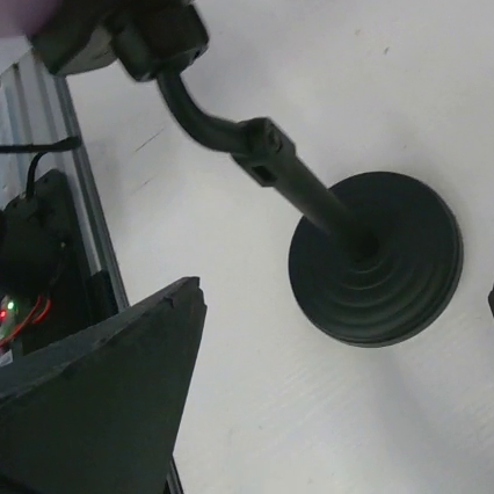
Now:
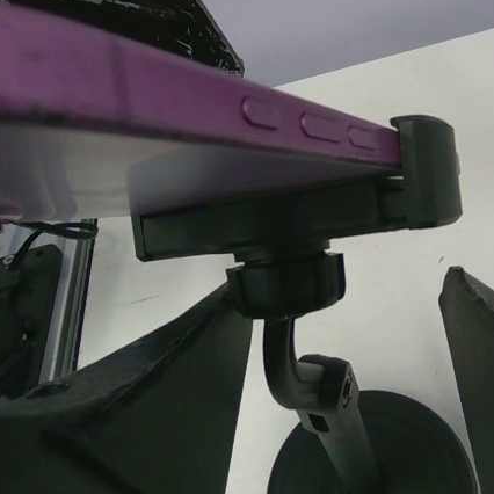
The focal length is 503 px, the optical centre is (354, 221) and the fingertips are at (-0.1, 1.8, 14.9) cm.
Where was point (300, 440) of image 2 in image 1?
[301, 227]
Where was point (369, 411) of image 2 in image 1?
[353, 188]
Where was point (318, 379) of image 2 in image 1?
[240, 132]
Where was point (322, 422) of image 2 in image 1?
[266, 172]
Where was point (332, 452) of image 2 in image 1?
[296, 205]
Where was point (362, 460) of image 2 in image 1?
[330, 209]
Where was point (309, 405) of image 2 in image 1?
[238, 151]
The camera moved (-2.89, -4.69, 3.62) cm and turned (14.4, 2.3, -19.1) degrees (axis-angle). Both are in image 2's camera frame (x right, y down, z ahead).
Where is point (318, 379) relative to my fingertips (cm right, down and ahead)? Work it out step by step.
Same point in image 1: (240, 132)
Lens distortion: small
Without the rotation = (240, 132) rotated by (-14.4, -2.3, 19.1) degrees = (236, 222)
Shift in y = 222 − 379 = -157 px
Pixels from centre = 222 − 221 = 1 px
Depth = (focal length × move down − pixels from centre × move ahead) / shift = (503 × (-4.69) − 1 × 3.62) / (-157) = (-2359.07 − 3.62) / (-157) = -2362.69 / (-157) = 15.0 cm
Right of the camera = (x − centre x) × depth / focal length = (318 − 354) × 15.0 / 503 = -1.1 cm
Down from the camera = (y − centre y) × depth / focal length = (379 − 221) × 15.0 / 503 = 4.7 cm
From the fingertips = (right, down, depth) − fingertips = (-1.1, 4.7, 15.0) − (-0.1, 1.8, 14.9) = (-1.0, 2.9, 0.1) cm
Would the fingertips close on that exact spot? no
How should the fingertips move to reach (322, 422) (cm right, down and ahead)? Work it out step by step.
Same point in image 1: (266, 172)
Lens distortion: small
Without the rotation = (266, 172) rotated by (-14.4, -2.3, 19.1) degrees = (245, 267)
Shift in y = 267 − 422 = -155 px
Pixels from centre = 267 − 221 = 46 px
Depth = (focal length × move down − pixels from centre × move ahead) / shift = (503 × (-4.69) − 46 × 3.62) / (-155) = (-2359.07 − 166.52) / (-155) = -2525.59 / (-155) = 16.3 cm
Right of the camera = (x − centre x) × depth / focal length = (322 − 354) × 16.3 / 503 = -1.0 cm
Down from the camera = (y − centre y) × depth / focal length = (422 − 221) × 16.3 / 503 = 6.5 cm
From the fingertips = (right, down, depth) − fingertips = (-1.0, 6.5, 16.3) − (-0.1, 1.8, 14.9) = (-0.9, 4.7, 1.4) cm
Would the fingertips close on that exact spot? no
